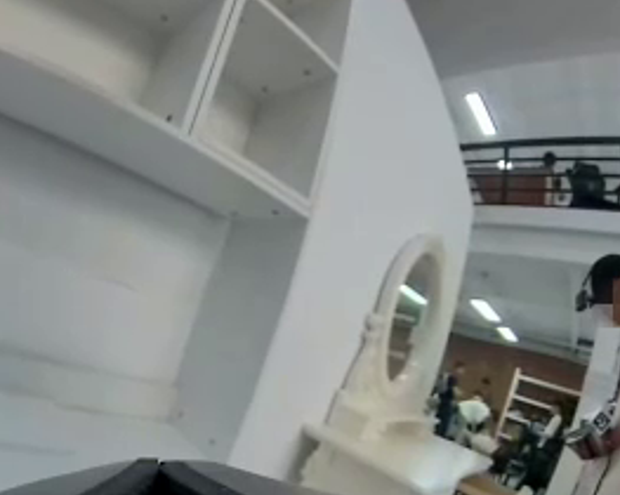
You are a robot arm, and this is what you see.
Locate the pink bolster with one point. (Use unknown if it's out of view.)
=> unknown
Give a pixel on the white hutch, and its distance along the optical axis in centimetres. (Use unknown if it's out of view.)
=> <27, 114>, 44.3 cm
